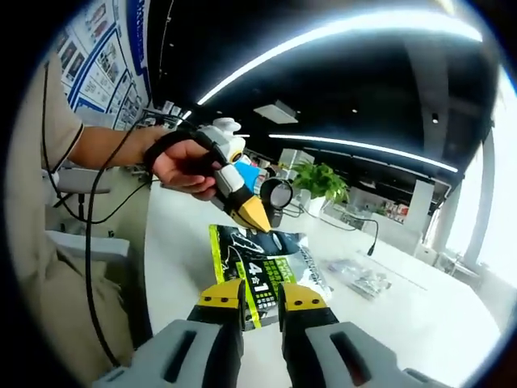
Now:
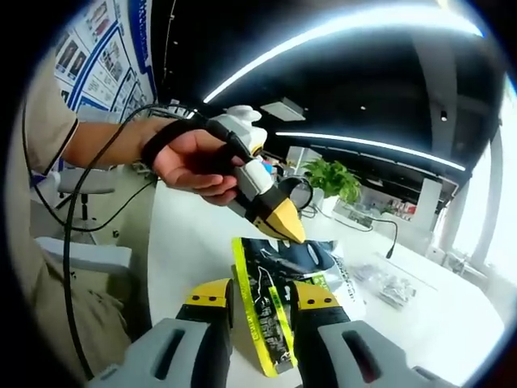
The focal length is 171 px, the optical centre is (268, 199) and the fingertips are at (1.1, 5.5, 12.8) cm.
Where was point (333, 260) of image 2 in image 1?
[297, 248]
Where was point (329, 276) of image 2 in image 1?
[292, 261]
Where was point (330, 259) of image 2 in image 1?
[294, 247]
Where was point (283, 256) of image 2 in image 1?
[249, 241]
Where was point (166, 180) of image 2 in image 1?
[162, 180]
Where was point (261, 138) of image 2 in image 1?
[239, 146]
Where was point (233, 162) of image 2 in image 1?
[213, 166]
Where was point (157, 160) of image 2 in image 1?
[156, 164]
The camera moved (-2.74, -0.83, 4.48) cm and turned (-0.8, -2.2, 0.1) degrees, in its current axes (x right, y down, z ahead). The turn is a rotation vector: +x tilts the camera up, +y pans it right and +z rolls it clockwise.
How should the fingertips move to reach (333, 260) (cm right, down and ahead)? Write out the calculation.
Same point in image 1: (297, 248)
Lens distortion: too large to triangulate
Depth ≈ 18.6 cm
Right of the camera ≈ 7.7 cm
Down from the camera ≈ 7.4 cm
From the fingertips = (right, down, depth) - fingertips = (7.7, 7.4, 18.6) - (1.1, 5.5, 12.8) = (6.6, 1.9, 5.8) cm
Between the fingers? no
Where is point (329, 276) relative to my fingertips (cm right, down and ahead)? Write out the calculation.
Same point in image 1: (292, 261)
Lens distortion: too large to triangulate
Depth ≈ 16.7 cm
Right of the camera ≈ 6.8 cm
Down from the camera ≈ 8.6 cm
From the fingertips = (right, down, depth) - fingertips = (6.8, 8.6, 16.7) - (1.1, 5.5, 12.8) = (5.7, 3.1, 3.9) cm
Between the fingers? no
